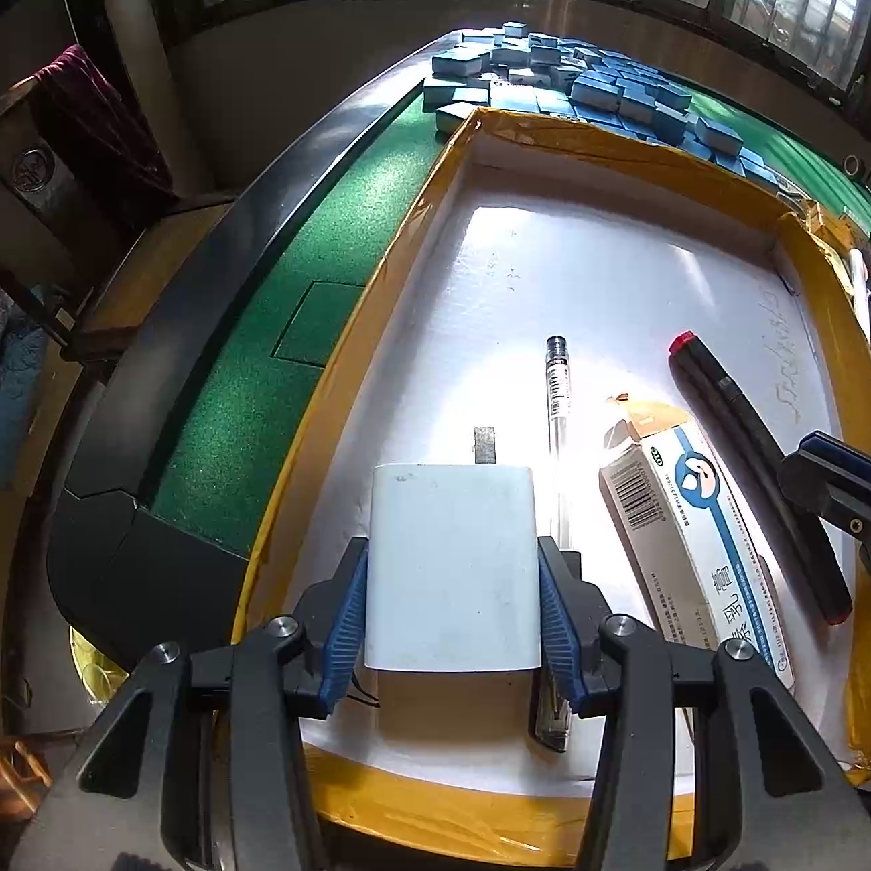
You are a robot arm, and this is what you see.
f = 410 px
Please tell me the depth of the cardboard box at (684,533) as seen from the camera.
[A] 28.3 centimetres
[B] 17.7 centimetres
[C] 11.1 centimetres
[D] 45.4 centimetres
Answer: C
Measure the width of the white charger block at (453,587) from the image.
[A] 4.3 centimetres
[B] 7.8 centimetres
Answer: A
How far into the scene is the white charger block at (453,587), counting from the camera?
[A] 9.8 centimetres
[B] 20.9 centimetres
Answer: A
